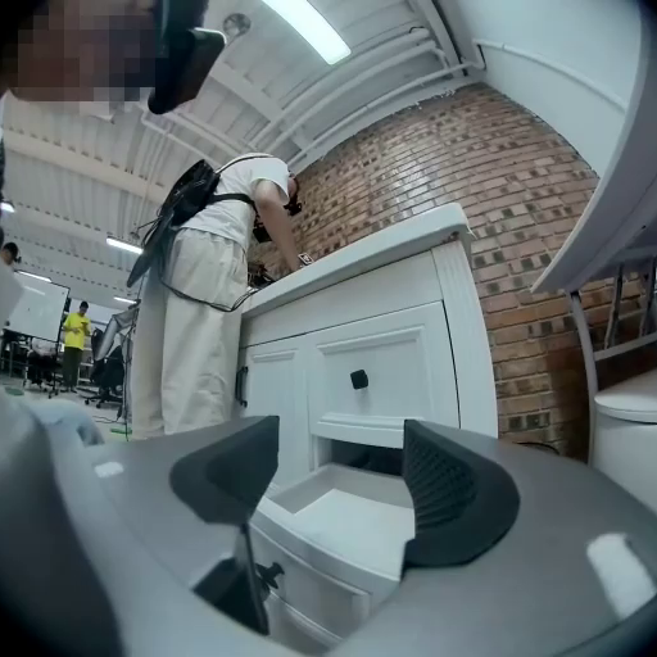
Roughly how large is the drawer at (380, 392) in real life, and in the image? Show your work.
Real size ≈ 21.6 cm
Endpoints: (370, 318), (388, 446)
Apparent size = √((388 - 370)² + (446 - 318)²) = 129 px
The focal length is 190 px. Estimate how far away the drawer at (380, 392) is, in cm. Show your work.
Depth = focal length × real size / apparent size = 190 × 21.6 / 129 = 31.8 cm
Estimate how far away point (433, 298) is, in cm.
28.1
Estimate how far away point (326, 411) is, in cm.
36.5
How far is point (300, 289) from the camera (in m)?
0.43
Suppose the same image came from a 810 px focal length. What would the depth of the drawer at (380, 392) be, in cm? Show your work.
Depth = focal length × real size / apparent size = 810 × 21.6 / 129 = 135.6 cm
